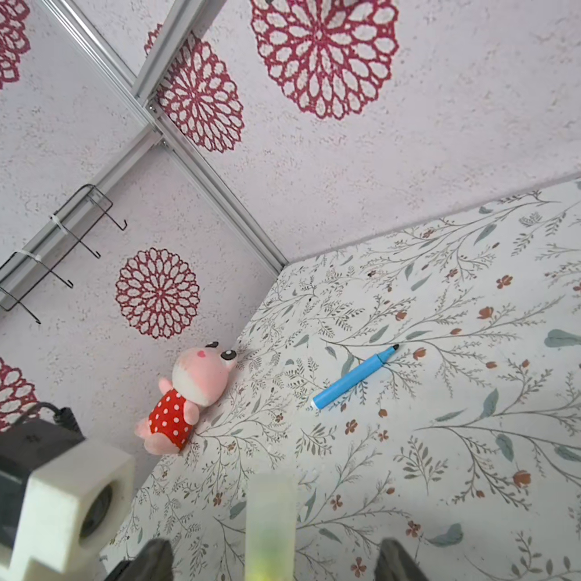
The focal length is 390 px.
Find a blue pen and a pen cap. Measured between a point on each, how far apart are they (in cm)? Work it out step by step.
Blue pen: at (376, 361), depth ≈ 44.7 cm
Pen cap: at (279, 533), depth ≈ 11.6 cm
Offset in the image plane ≈ 12.0 cm
Depth offset = 44.7 - 11.6 = 33.1 cm
Distance = √(offset in the image plane² + depth offset²) = √(12.0² + 33.1²) = 35.2 cm
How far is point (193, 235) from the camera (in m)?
0.831
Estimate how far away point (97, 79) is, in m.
0.722
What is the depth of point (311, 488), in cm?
40.9
